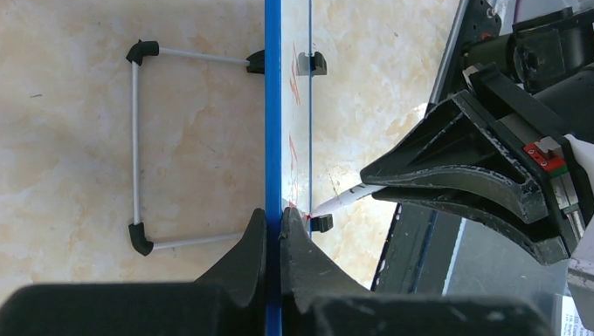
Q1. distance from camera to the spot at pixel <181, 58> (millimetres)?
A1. roughly 295 mm

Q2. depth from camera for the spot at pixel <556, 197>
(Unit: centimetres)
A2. roughly 16.9 cm

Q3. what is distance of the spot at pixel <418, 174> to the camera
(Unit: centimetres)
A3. roughly 22.9 cm

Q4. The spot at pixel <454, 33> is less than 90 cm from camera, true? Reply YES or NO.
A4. YES

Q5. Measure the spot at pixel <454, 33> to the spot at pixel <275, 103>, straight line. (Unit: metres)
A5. roughly 0.455 m

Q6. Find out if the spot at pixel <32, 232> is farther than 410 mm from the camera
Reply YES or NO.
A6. NO

